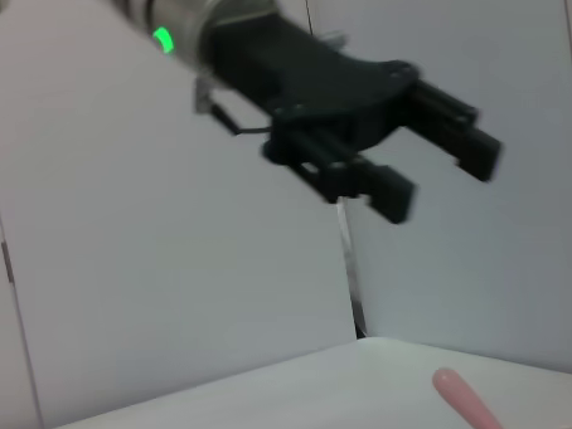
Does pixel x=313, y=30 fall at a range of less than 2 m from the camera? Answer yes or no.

yes

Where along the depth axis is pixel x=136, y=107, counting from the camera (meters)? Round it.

around 0.91 m

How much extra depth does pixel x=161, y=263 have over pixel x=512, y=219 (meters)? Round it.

around 0.16 m

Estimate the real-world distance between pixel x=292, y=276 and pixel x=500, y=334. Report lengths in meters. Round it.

around 0.29 m

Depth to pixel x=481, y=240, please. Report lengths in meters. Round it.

around 0.81 m

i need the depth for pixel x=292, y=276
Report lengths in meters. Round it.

around 0.99 m

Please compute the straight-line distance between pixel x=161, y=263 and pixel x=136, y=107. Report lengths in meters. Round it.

around 0.19 m

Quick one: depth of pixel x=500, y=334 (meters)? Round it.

around 0.80 m

